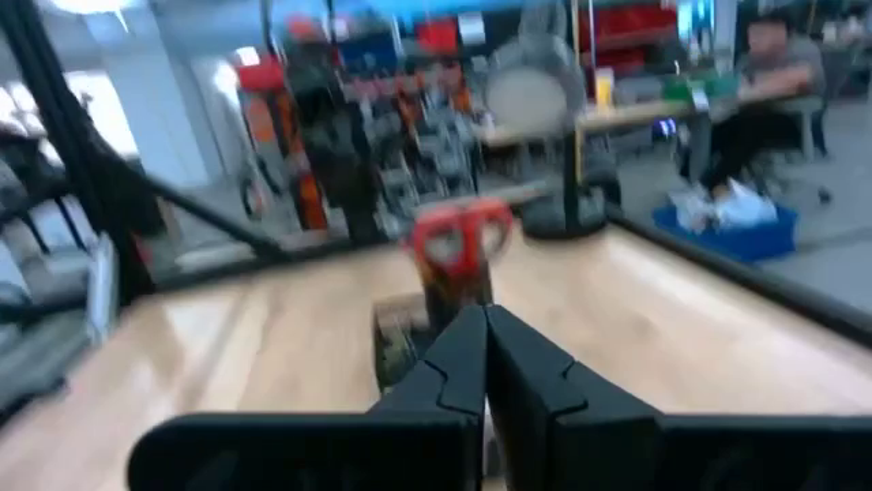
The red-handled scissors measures 7cm across.
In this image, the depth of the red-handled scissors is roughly 30cm.
